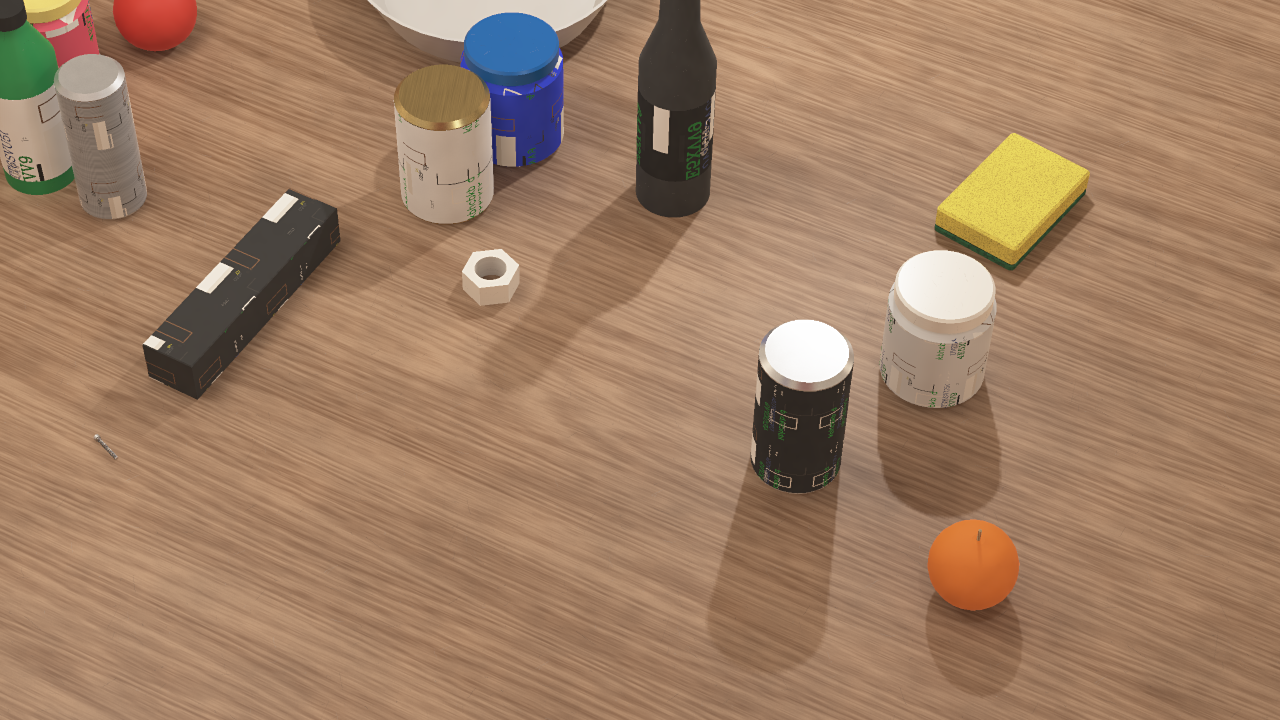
Operator: So how far is the sponge seen at (1011, 201) from the box seen at (241, 294)? Say it as you would aloud.
Robot: sixty-one centimetres
Operator: Quick one: depth of the sponge seen at (1011, 201)? Say it as you would aloud.
Robot: one hundred ninety-one centimetres
Operator: What's the range from the camera to the jar seen at (938, 329)? Say it as you would aloud.
Robot: one hundred seventy-three centimetres
Operator: I need to know: is the surface at (913, 347) over 80 centimetres from the camera?
Robot: yes
